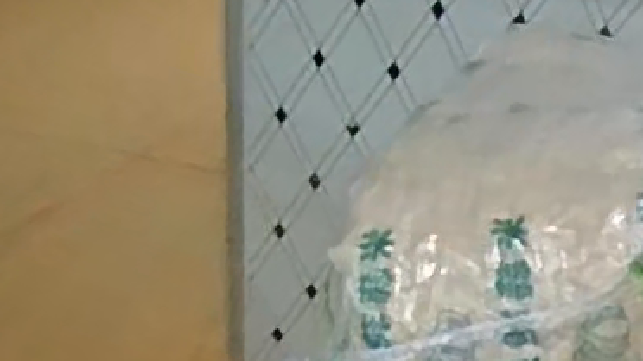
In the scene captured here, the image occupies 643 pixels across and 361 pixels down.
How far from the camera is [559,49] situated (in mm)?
1092

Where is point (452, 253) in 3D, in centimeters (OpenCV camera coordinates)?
(9.5, 5.3, 75.6)

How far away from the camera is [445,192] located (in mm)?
823

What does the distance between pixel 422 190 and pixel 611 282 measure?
0.186 metres

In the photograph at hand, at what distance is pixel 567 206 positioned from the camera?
0.754m

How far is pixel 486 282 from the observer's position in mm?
745

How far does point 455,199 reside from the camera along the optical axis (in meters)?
0.809

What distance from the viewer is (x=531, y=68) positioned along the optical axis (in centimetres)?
104.5

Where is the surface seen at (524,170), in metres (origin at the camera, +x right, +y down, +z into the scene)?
(0.160, -0.008, 0.812)

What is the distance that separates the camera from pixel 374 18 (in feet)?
4.730

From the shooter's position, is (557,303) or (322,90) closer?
(557,303)

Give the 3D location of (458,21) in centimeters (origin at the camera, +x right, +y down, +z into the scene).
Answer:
(18.6, -21.4, 140.1)

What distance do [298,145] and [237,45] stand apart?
170 millimetres

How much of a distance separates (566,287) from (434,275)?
99mm

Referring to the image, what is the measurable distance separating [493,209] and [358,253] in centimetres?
10.9

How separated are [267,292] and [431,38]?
52.6 cm

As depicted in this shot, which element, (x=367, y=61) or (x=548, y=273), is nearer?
(x=548, y=273)

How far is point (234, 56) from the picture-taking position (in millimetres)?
1541

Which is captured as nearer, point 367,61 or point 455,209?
point 455,209

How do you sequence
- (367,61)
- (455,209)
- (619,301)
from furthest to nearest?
(367,61)
(455,209)
(619,301)

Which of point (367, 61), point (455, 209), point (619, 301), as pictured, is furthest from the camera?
point (367, 61)

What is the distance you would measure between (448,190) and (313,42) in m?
0.703

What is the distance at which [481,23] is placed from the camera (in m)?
1.390
